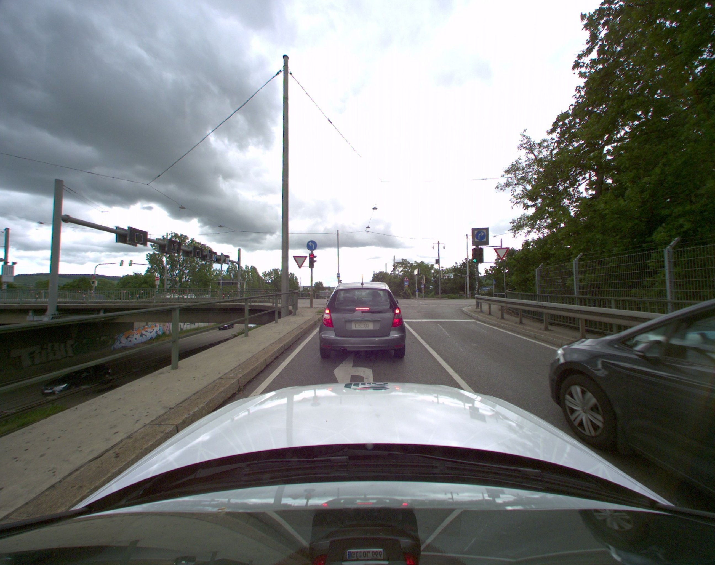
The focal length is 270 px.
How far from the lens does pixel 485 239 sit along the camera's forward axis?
15211 mm

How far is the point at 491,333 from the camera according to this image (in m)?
8.06

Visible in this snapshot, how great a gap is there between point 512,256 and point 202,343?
1660 inches

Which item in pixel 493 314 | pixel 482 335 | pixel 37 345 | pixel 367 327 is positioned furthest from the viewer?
pixel 37 345

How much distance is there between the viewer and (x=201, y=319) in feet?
60.0

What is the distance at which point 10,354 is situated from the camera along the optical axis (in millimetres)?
25432

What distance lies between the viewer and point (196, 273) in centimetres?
7470

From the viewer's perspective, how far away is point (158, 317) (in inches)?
719

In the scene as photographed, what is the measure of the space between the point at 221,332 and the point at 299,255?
46.0 m

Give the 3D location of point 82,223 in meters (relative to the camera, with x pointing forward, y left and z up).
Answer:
(18.28, 19.11, 3.84)

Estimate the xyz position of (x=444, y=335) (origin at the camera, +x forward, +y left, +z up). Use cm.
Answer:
(780, -239, -158)

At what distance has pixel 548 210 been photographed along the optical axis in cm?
1451

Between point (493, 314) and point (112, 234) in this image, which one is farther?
point (112, 234)

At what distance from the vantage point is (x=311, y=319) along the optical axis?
10319 mm

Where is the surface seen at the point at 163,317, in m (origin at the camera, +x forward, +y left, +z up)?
(18.33, 13.64, -2.47)

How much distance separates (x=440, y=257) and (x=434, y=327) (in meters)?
21.4

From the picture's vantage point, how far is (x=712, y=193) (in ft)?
23.9

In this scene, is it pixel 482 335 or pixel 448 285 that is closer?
pixel 482 335

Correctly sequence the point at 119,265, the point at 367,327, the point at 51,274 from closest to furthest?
the point at 367,327, the point at 51,274, the point at 119,265

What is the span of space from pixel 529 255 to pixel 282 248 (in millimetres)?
15808

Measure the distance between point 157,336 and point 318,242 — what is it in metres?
44.8

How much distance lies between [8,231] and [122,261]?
13140mm

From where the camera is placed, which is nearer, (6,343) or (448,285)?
(6,343)
